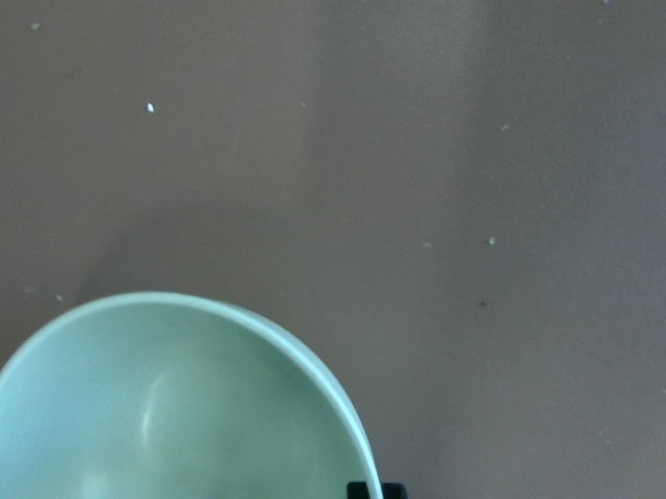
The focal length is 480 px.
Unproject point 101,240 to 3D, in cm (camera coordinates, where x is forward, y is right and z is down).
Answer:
(19.9, -9.6, -0.3)

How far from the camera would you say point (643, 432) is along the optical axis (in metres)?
0.180

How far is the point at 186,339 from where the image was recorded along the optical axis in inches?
7.15

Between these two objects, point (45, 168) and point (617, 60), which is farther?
point (45, 168)

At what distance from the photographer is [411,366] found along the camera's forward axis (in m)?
0.188

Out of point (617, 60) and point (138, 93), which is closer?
point (617, 60)

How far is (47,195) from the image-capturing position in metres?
0.199

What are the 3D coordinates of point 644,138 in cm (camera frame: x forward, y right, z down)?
(17.1, 11.1, -3.9)

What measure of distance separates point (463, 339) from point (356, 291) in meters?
0.045

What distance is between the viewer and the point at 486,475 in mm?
188

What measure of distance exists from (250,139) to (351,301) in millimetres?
75

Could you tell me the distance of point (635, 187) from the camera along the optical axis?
0.567 feet

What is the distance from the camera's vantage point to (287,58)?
18.3 cm

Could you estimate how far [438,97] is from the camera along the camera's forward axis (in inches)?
7.01

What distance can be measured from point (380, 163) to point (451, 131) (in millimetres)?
29

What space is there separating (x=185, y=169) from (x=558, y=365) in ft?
0.535

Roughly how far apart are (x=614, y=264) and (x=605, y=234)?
12mm

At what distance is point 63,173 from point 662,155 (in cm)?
23.0

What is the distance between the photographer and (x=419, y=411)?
18.9cm

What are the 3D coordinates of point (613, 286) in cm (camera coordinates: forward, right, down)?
(17.7, 10.3, 1.4)
